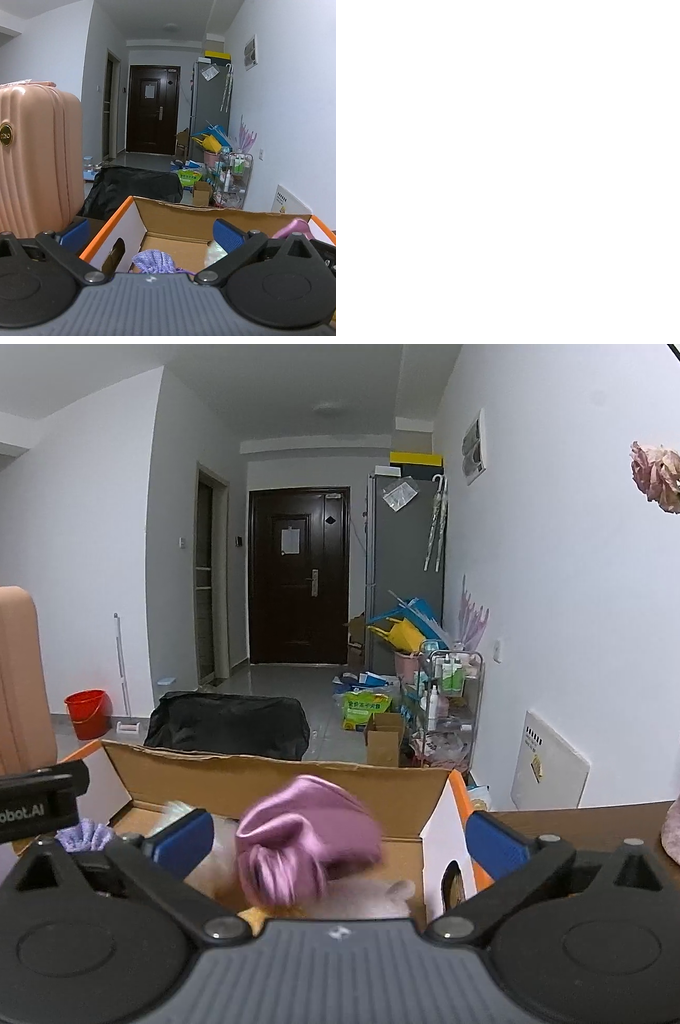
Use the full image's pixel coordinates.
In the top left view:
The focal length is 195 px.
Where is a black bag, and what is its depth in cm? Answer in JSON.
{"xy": [132, 186], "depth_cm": 103.4}
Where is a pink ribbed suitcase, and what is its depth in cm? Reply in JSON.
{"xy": [13, 160], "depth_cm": 18.5}
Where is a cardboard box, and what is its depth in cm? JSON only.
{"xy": [179, 215], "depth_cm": 29.6}
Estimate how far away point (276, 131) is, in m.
1.190
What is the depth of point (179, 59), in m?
3.811
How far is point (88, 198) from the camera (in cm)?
99.9
